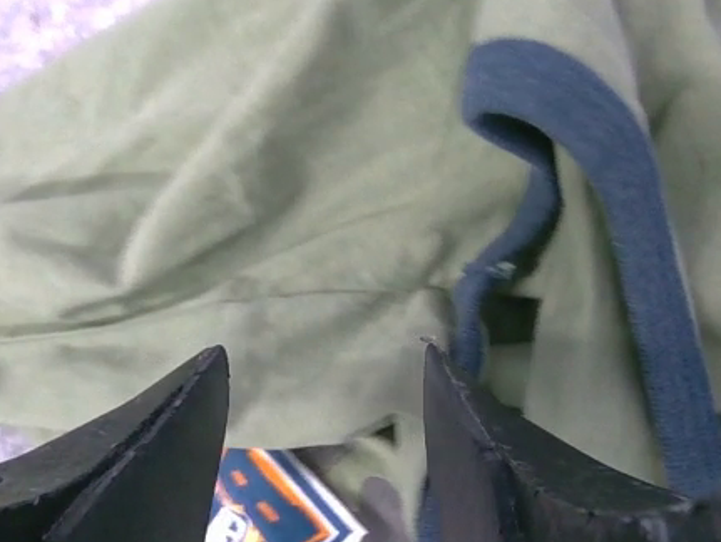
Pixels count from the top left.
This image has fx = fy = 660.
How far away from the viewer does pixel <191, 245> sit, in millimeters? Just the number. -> 214
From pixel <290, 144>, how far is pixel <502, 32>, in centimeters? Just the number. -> 7.5
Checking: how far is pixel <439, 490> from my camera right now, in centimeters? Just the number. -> 12.2
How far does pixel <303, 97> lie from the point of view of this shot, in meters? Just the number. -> 0.203
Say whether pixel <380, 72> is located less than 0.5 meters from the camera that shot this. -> Yes
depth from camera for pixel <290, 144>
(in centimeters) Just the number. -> 20.8
